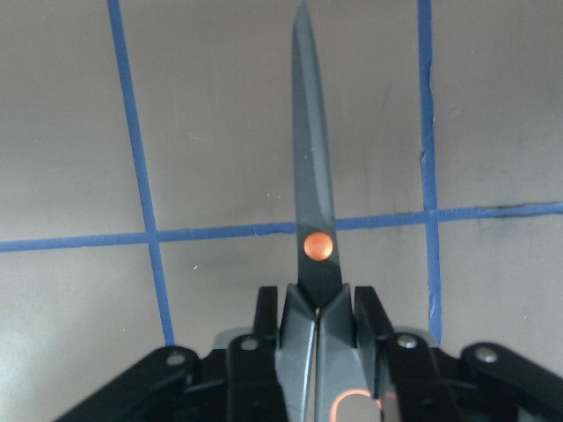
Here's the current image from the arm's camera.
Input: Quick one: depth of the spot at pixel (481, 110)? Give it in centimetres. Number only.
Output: 31.4
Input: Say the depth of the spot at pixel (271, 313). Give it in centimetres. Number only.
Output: 13.5
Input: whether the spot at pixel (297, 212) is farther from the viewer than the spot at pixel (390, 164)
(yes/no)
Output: No
